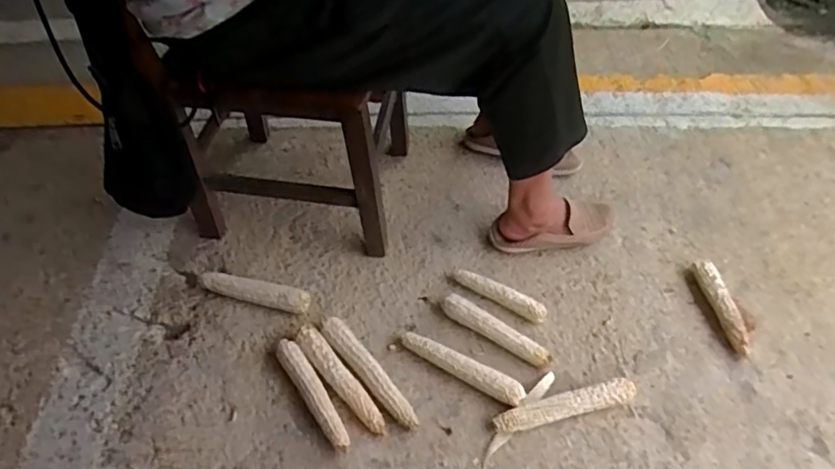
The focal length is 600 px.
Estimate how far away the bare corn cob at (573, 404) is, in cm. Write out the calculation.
Edges: (493, 424), (636, 387)
Actual size ≈ 20.5 cm
Size in pixels = √((636 − 493)² + (424 − 387)²) = 148 px
Distance = focal length × actual size ÷ size in pixels = 600 × 20.5 ÷ 148 = 83.1 cm
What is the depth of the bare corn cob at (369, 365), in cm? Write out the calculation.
Edges: (324, 318), (416, 428)
Actual size ≈ 20.5 cm
Size in pixels = √((416 − 324)² + (428 − 318)²) = 143 px
Distance = focal length × actual size ÷ size in pixels = 600 × 20.5 ÷ 143 = 86.0 cm
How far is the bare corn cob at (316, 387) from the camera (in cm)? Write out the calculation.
Edges: (280, 339), (347, 447)
Actual size ≈ 17.6 cm
Size in pixels = √((347 − 280)² + (447 − 339)²) = 127 px
Distance = focal length × actual size ÷ size in pixels = 600 × 17.6 ÷ 127 = 83.1 cm
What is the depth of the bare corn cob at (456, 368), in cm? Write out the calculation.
Edges: (401, 334), (522, 398)
Actual size ≈ 19.8 cm
Size in pixels = √((522 − 401)² + (398 − 334)²) = 137 px
Distance = focal length × actual size ÷ size in pixels = 600 × 19.8 ÷ 137 = 86.7 cm
